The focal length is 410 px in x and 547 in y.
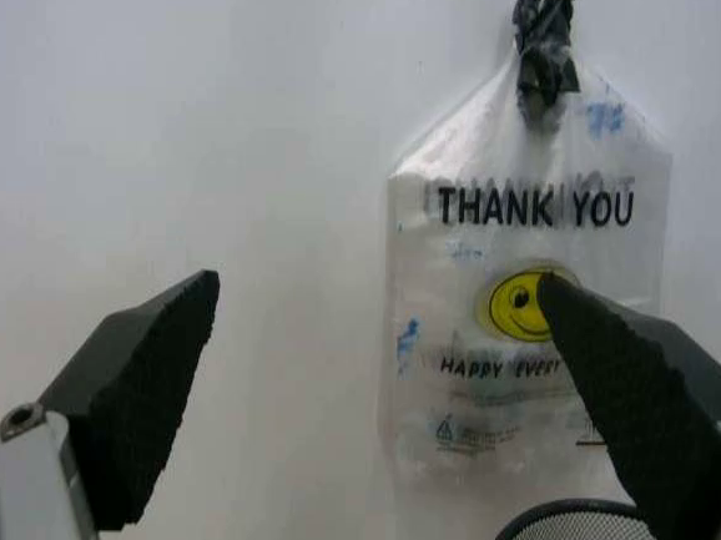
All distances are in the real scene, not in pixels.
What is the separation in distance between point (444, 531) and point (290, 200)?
39.1 centimetres

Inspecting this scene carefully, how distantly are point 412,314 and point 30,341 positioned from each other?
1.508 ft

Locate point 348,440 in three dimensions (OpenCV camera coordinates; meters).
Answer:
(-0.016, 0.166, 0.520)

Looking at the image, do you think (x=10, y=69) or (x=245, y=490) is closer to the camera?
(x=10, y=69)

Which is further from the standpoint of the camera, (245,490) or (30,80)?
(245,490)

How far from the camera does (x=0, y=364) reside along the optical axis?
1.541 feet

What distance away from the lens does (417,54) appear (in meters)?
0.450

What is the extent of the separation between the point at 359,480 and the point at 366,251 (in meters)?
0.231

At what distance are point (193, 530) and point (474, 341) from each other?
41.1cm

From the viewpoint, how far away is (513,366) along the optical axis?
1.527 feet

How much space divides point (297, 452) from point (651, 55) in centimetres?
54.5

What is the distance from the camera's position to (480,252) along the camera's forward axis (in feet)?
1.496

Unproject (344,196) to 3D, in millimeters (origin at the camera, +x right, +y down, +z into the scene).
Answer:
(-18, -63, 468)

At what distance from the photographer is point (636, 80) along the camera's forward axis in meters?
0.475

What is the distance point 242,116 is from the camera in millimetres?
445

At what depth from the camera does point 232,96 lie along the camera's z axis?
0.440m

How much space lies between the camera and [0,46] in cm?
41.2

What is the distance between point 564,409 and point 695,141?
0.282 meters

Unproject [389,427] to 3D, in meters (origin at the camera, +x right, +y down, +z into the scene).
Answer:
(0.036, 0.147, 0.503)

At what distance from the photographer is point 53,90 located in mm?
424
